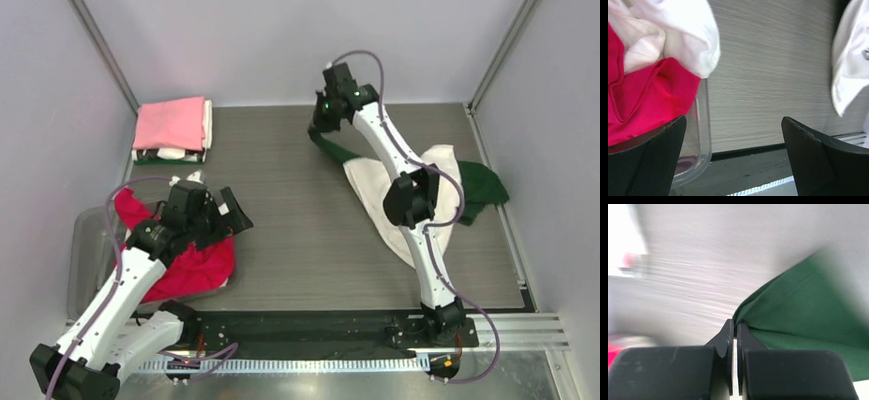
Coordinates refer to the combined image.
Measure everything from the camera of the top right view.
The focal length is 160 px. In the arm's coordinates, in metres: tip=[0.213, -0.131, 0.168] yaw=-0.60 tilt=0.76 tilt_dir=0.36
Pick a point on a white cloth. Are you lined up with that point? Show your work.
White cloth: pixel (677, 32)
Where the gripper would land if it went straight down: (693, 87)
Offset right in the picture ≈ -0.032 m
Offset up in the picture ≈ 0.080 m
Picture right, in the arm's axes = (cos(yaw), sin(yaw)) = (cos(-0.60), sin(-0.60)) = (0.825, -0.565)
Picture up, in the arm's axes = (-sin(yaw), cos(yaw)) = (0.565, 0.825)
Move = offset right * picture right + offset up * picture up = -0.032 * (0.825, -0.565) + 0.080 * (0.565, 0.825) = (0.019, 0.084) m
Target = tip + move = (0.213, -0.131) + (0.019, 0.084) = (0.232, -0.047) m
Length of the move = sqrt(0.019^2 + 0.084^2) = 0.086 m
Lined up (within 0.02 m)? 0.086 >= 0.02, so no
